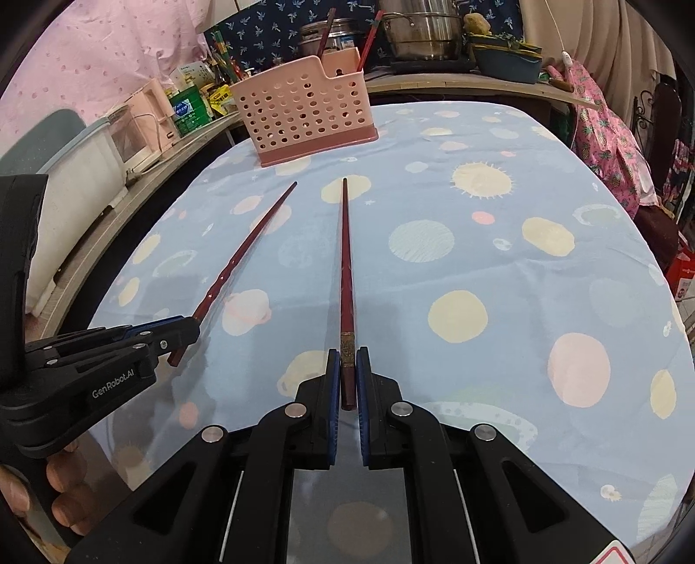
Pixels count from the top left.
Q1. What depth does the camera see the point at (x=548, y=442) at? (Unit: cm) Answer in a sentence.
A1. It's roughly 8.9 centimeters from the lens.

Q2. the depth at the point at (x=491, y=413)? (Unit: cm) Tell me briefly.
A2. 10.9 centimeters.

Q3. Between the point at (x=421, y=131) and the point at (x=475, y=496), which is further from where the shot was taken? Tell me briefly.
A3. the point at (x=421, y=131)

